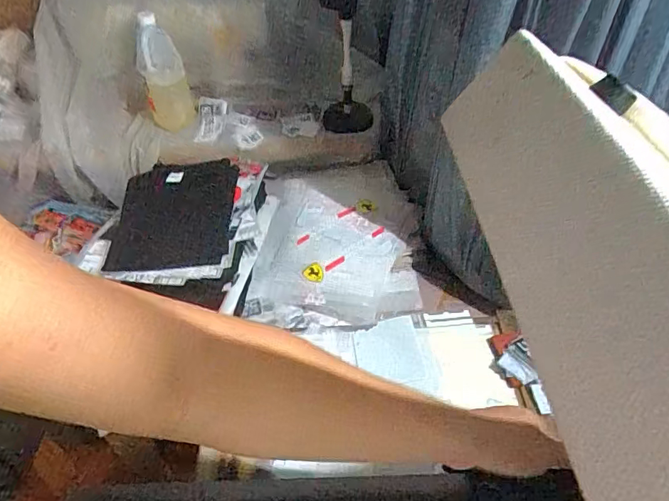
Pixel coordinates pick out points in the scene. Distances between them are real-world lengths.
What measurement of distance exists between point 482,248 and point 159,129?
0.74 meters

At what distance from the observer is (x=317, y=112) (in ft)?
3.70

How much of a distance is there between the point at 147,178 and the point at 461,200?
22.14 inches

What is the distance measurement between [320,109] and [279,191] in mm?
234

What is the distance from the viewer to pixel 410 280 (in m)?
0.88

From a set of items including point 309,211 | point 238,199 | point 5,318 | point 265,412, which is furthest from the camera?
point 309,211

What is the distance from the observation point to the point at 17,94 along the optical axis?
1082 mm

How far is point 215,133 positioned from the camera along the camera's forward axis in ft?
3.57

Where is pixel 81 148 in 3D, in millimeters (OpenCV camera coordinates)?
(-546, -222, 1022)

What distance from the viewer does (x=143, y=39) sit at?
0.93 m

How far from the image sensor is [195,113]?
1.07 m

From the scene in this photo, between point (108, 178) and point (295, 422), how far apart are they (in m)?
0.90

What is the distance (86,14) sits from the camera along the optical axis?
0.99m

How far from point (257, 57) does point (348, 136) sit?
0.26 metres

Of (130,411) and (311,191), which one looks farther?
(311,191)

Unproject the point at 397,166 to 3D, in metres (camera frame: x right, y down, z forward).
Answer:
(0.128, -0.171, 0.957)

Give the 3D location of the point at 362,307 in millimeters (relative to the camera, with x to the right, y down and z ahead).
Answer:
(48, 97, 810)

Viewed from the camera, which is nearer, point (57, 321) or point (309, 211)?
point (57, 321)

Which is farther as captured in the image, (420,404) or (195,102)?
(195,102)

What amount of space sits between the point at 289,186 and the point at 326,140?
133 millimetres

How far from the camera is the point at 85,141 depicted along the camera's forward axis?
1.02m

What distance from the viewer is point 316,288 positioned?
2.763 feet

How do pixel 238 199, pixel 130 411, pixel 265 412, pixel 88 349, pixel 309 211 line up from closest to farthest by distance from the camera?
1. pixel 88 349
2. pixel 130 411
3. pixel 265 412
4. pixel 238 199
5. pixel 309 211
